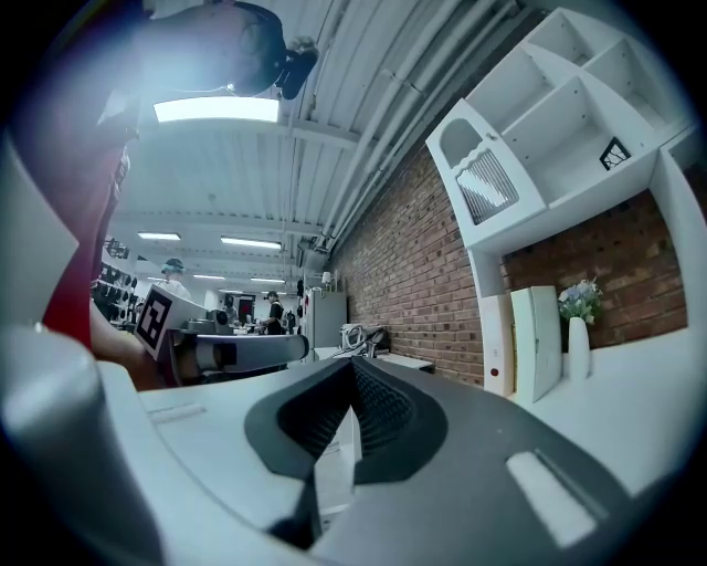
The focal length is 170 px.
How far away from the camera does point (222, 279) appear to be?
4195 mm

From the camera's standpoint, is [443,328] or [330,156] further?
[330,156]

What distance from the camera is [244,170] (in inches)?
71.30

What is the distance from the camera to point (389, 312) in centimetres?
156.8

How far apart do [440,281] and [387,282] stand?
657 millimetres

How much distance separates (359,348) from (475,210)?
1.159m

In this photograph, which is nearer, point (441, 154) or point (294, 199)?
point (441, 154)

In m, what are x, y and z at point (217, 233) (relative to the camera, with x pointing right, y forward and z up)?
(-3.043, 3.065, 0.997)

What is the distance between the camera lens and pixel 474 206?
20.13 inches

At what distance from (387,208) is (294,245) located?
292.7cm

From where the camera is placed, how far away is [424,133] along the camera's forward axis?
3.744 feet

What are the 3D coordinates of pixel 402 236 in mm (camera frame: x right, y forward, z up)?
(444, 1445, 381)

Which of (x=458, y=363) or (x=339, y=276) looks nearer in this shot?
(x=458, y=363)

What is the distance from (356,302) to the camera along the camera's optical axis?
2.351 metres

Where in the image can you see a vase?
[577,333]

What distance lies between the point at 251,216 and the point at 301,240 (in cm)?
123.1

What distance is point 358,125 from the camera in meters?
1.413

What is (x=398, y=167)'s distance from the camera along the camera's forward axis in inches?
60.54
